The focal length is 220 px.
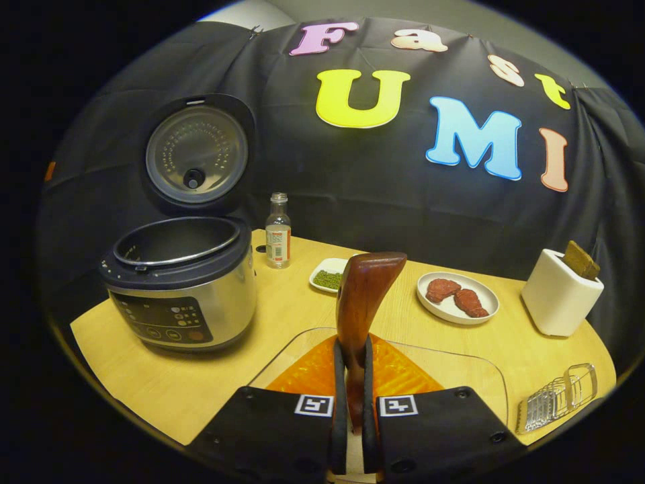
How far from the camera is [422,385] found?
2.71 inches

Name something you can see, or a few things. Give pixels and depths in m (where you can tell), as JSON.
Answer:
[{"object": "wooden table", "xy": [192, 390]}, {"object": "small bottle", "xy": [277, 232], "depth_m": 0.513}, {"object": "white chopstick holder", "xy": [558, 302]}, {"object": "clear glass dish", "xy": [461, 362]}, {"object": "wooden spoon", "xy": [363, 302], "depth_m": 0.099}, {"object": "rice cooker", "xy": [181, 283], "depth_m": 0.177}]

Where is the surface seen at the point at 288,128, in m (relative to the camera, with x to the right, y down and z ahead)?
(-0.141, -0.473, 0.691)

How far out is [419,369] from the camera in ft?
0.28

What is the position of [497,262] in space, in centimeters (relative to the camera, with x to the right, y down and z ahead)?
(69.6, 9.2, 65.5)

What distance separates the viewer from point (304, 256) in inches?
25.32

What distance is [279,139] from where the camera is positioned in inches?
27.96

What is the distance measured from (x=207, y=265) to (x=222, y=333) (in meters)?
0.10

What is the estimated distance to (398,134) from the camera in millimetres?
626

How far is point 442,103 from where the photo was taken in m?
0.54

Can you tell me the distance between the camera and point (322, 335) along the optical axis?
12.99 inches

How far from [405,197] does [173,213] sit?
678mm

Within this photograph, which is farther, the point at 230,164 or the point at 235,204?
the point at 235,204

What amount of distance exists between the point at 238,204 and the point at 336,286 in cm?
28.2

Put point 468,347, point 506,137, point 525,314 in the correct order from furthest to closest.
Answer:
1. point 506,137
2. point 525,314
3. point 468,347

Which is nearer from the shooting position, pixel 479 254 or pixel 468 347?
pixel 468 347

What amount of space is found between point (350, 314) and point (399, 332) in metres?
0.29

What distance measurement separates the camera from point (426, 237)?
0.71 m
